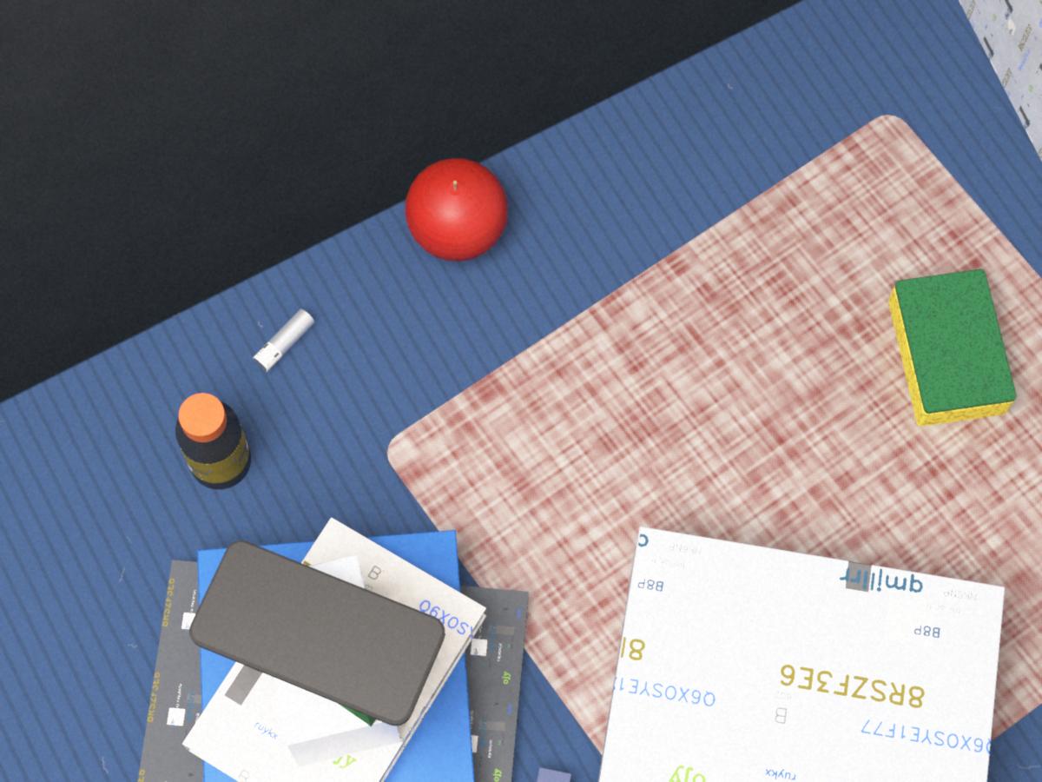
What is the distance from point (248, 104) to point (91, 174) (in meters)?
0.137

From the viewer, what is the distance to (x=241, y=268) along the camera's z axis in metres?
1.896

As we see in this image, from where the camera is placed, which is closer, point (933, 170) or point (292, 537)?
point (292, 537)

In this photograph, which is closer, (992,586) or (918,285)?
(992,586)

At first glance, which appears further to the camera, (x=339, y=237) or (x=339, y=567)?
(x=339, y=237)

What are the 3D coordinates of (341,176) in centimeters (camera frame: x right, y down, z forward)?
(-16.0, -19.1, 184.0)

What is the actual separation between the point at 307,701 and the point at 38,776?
0.237m

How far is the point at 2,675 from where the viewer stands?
1.397 m

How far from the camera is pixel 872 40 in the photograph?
157.3 centimetres

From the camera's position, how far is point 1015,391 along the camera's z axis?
4.715ft

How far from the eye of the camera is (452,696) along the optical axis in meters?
1.350

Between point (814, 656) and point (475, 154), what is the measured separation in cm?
77.2

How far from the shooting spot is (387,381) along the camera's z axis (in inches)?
58.00

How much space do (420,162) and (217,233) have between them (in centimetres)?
20.8

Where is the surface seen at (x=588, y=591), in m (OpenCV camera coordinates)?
(0.046, 0.138, 1.419)

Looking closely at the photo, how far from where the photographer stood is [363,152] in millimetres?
1821

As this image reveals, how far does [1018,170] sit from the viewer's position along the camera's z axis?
5.034 feet
